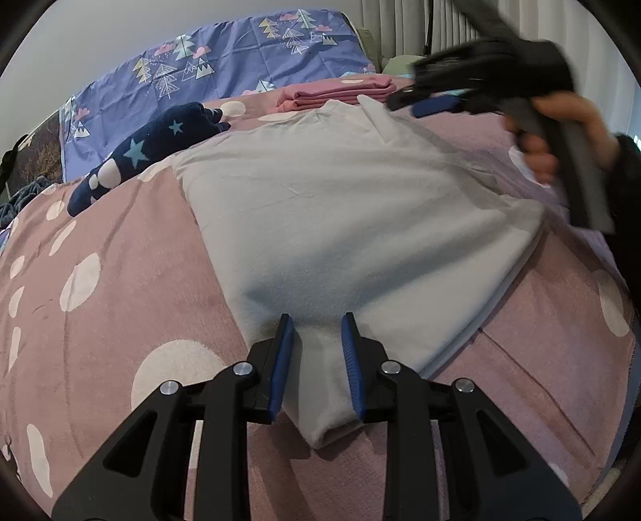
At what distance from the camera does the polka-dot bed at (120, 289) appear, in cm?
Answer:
14.0 centimeters
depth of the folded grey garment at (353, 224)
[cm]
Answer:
14.0 centimeters
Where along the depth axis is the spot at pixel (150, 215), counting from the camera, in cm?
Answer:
19.5 centimeters
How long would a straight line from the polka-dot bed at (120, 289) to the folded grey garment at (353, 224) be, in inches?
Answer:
6.7 inches
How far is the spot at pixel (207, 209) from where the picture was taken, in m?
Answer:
0.154 meters
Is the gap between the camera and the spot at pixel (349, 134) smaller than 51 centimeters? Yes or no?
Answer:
Yes
